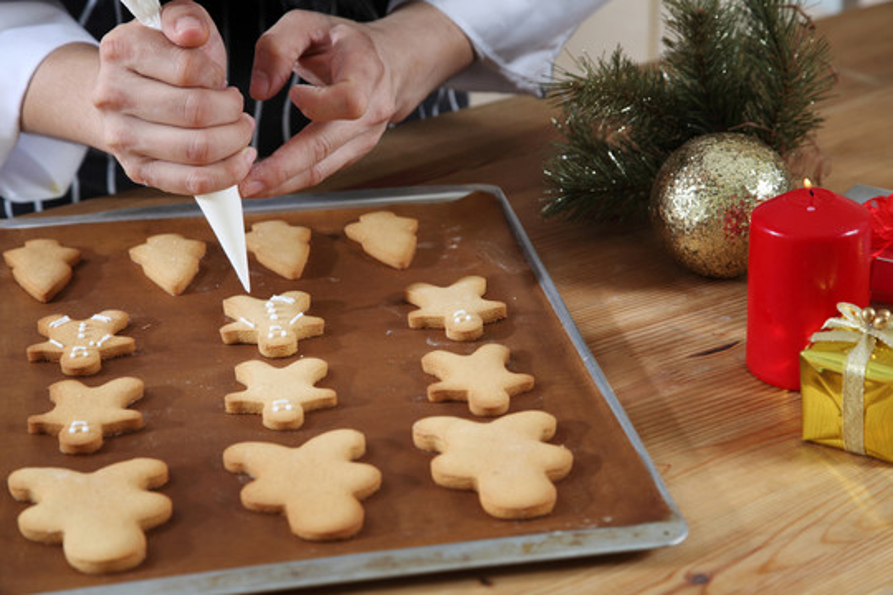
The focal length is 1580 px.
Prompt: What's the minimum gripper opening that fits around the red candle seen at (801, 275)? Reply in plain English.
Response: The red candle seen at (801, 275): about 2.5 inches.

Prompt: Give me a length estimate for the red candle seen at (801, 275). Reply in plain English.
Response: Looks like 4.0 inches.

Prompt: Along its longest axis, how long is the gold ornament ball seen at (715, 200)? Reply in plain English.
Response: Probably 3.2 inches.

